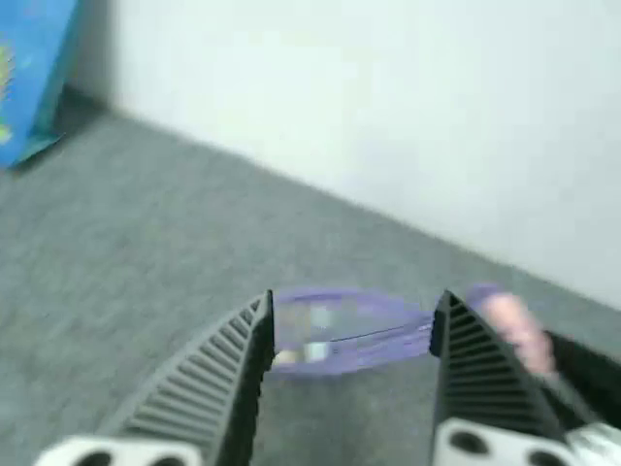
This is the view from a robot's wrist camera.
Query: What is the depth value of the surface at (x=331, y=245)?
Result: 51.5 cm
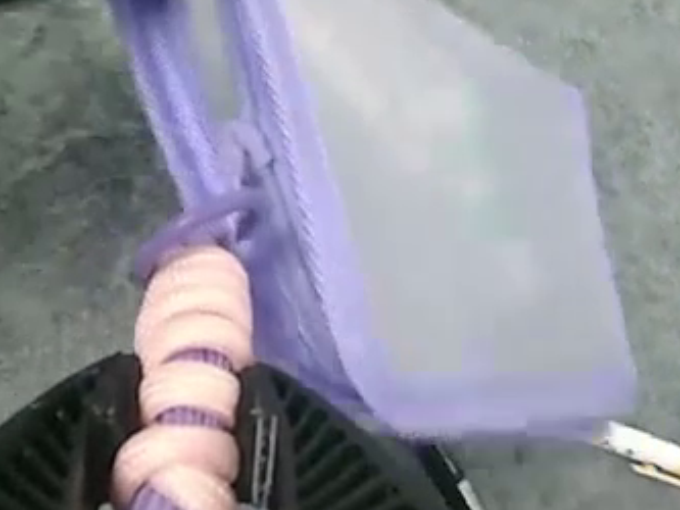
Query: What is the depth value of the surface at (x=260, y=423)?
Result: 12.0 cm
